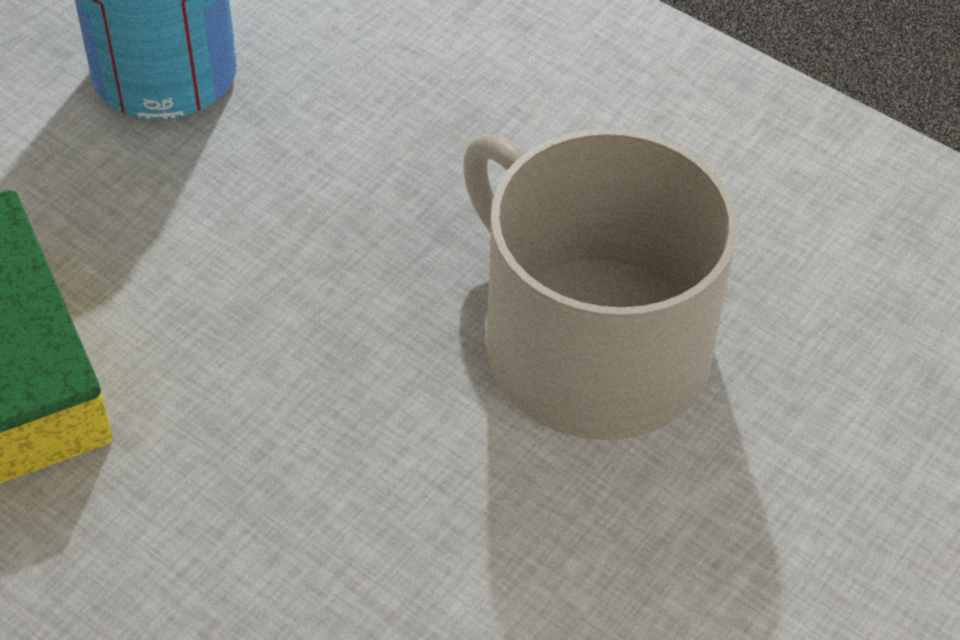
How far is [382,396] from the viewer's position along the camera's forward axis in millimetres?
704

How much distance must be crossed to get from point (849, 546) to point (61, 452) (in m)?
0.298

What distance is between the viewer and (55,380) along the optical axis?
0.660m

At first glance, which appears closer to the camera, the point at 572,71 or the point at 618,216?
the point at 618,216

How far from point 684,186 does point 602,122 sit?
0.385 feet

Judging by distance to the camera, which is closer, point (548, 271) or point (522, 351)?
point (522, 351)

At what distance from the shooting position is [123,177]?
774 millimetres

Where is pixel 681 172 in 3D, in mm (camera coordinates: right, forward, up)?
(77, 686, 57)

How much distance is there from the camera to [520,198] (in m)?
0.689

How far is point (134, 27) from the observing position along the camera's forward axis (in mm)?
745

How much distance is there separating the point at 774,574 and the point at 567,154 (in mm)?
177

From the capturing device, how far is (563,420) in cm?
68.8

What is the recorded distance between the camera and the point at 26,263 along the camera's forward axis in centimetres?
69.5

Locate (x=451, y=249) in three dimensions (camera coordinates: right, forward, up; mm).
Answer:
(-12, 752, 30)

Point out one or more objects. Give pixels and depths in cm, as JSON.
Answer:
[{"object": "mug", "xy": [607, 253], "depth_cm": 74.0}]

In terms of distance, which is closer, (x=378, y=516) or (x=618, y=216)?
(x=378, y=516)

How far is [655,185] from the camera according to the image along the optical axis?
0.701 meters

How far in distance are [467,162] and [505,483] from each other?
0.131m
